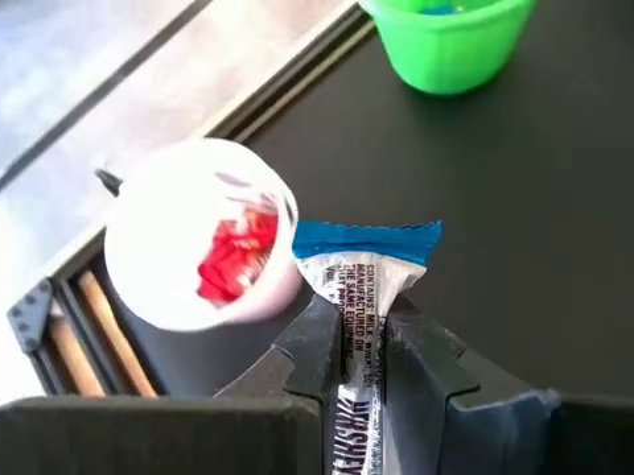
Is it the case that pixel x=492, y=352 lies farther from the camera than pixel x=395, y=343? yes
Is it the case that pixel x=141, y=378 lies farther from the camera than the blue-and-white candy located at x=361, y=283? yes
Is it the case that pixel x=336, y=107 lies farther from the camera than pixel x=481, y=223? yes
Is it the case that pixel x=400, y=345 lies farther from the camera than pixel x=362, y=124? no
